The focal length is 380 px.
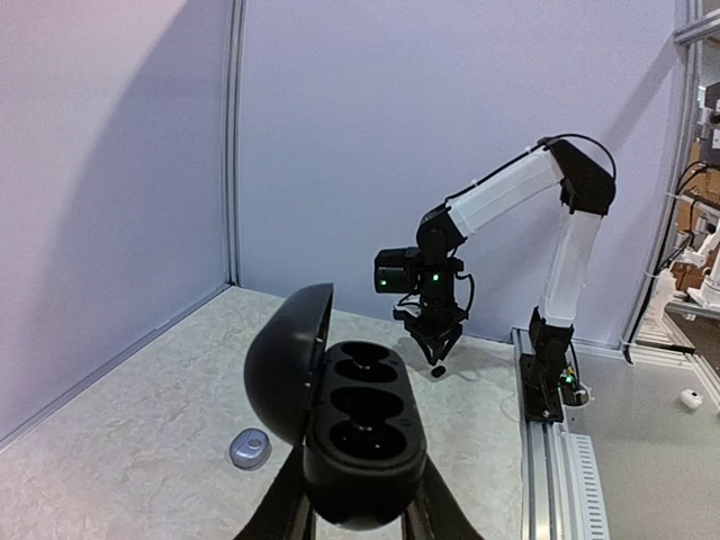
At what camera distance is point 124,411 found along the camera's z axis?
1.648 feet

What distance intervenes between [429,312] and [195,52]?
72.2cm

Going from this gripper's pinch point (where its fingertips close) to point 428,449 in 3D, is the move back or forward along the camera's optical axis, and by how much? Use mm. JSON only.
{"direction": "forward", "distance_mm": 412}

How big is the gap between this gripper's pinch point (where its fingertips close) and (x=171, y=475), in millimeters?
461

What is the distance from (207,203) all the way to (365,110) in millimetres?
431

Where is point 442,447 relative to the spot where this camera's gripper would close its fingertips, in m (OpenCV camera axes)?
(0.125, 0.214, 0.416)

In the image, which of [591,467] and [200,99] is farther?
[200,99]

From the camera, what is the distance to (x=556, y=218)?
2.401 ft

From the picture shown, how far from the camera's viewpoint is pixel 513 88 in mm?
672

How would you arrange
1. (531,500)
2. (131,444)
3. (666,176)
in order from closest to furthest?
(531,500) < (131,444) < (666,176)

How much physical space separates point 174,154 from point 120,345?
0.410 metres

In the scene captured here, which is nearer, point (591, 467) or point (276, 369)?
point (276, 369)

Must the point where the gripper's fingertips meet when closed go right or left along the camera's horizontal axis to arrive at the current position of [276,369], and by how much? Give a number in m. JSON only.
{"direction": "left", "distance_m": 0.018}

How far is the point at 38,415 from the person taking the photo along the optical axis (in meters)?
0.443

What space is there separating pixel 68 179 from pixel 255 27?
573 mm

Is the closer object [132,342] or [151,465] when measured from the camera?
[151,465]

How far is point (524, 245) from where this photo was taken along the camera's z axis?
30.44 inches

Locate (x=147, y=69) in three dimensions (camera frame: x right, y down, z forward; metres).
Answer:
(-0.398, -0.373, 0.592)

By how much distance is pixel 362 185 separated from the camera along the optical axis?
0.840 m

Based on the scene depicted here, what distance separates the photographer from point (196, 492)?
0.397 m

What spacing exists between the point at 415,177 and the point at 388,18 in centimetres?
35.4

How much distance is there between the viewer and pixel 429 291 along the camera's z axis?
0.598 metres

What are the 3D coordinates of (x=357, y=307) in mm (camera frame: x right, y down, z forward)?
(1, 106, 946)

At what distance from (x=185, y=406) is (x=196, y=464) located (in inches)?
4.76

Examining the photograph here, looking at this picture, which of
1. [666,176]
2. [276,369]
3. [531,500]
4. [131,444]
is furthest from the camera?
[666,176]

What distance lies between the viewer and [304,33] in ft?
2.493

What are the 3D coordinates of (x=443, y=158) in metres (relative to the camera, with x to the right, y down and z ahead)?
(0.182, -0.222, 0.766)
